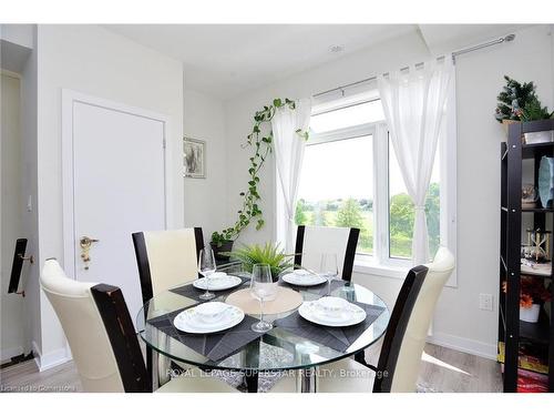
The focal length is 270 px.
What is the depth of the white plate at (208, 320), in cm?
103.2
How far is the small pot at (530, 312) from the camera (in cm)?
166.5
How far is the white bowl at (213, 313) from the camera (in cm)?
104.8
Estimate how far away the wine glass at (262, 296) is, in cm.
112.6
